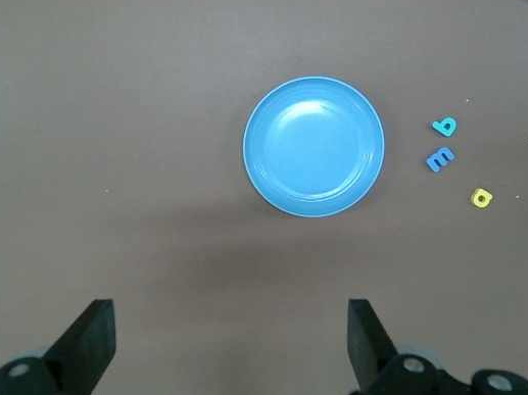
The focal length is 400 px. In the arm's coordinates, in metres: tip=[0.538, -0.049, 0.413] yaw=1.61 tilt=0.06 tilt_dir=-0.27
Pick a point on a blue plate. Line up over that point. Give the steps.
Blue plate: pixel (314, 133)
Spot straight below the gripper: (255, 162)
Offset right in the image: about 0.086 m
Offset up in the image: about 0.039 m
Image right, in the arm's axes = (cos(yaw), sin(yaw)) = (cos(1.61), sin(1.61)) = (-0.039, 0.999)
Image up, in the arm's axes = (-sin(yaw), cos(yaw)) = (-0.999, -0.039)
Move = offset right * image right + offset up * image up = 0.086 * (-0.039, 0.999) + 0.039 * (-0.999, -0.039) = (-0.042, 0.084) m
New position = tip + move = (0.538, -0.049) + (-0.042, 0.084) = (0.496, 0.035) m
Length of the move = sqrt((-0.042)^2 + 0.084^2) = 0.094 m
Lined up already (within 0.02 m)? 0.094 >= 0.02, so no
